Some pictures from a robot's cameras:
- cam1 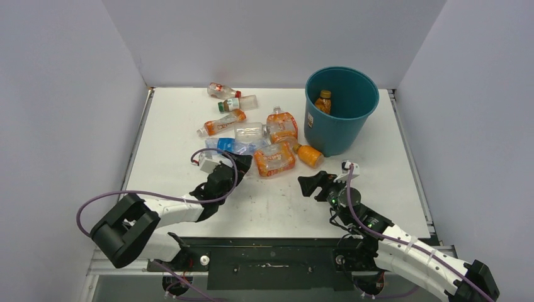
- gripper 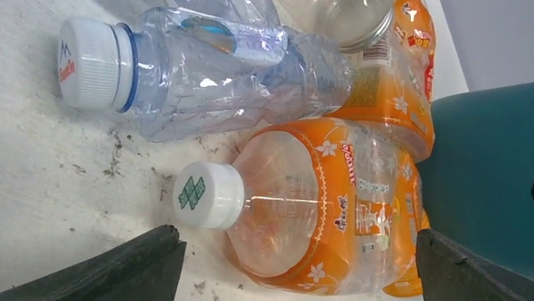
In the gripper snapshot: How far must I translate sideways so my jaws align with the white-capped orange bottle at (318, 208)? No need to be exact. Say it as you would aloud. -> Right: nine millimetres.
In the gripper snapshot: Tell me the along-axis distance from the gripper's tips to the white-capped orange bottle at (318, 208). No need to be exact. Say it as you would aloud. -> Thirty-five millimetres.
